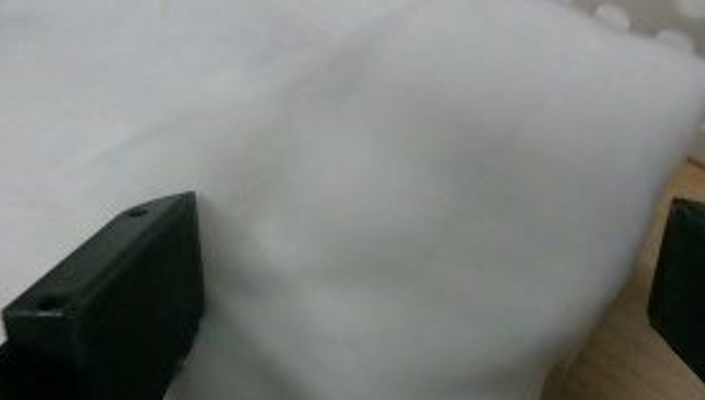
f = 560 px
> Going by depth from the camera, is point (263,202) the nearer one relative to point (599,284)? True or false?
false
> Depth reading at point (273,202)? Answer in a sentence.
The depth of point (273,202) is 14 centimeters.
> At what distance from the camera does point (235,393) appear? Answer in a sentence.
Along the camera's viewing axis, point (235,393) is 12 centimeters out.
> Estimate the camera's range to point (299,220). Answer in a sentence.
Point (299,220) is at a depth of 14 centimeters.
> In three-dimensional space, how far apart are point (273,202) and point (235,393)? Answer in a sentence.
distance from point (273,202) to point (235,393) is roughly 5 centimeters
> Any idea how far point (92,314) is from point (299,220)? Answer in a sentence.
The estimated distance from point (299,220) to point (92,314) is 7 centimeters.
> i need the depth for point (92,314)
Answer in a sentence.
Measured from the camera, point (92,314) is 7 centimeters away.
